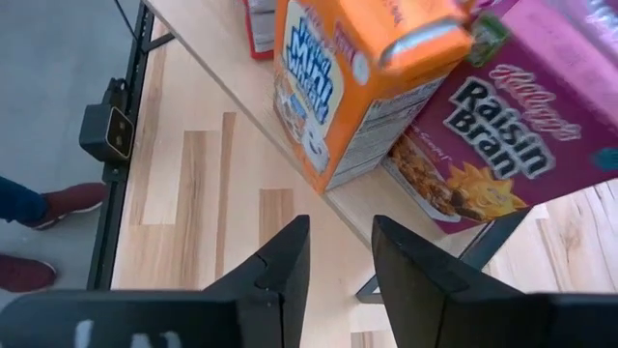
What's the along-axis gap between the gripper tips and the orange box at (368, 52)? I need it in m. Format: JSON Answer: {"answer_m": 0.011}
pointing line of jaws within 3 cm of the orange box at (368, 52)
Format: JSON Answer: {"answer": false}
